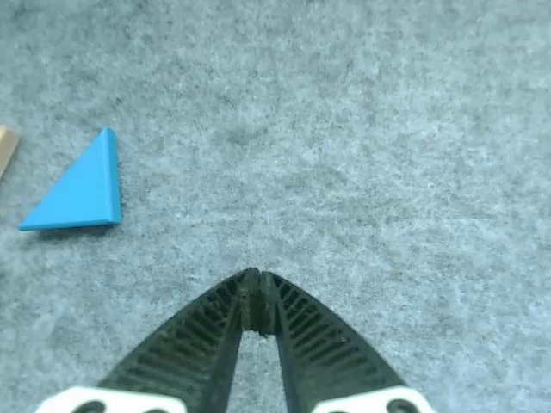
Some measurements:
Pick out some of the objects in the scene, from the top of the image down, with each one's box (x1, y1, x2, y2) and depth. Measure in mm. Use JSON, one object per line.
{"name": "wooden block", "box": [0, 126, 19, 178], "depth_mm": 143}
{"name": "blue triangular block", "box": [20, 128, 121, 231], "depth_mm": 138}

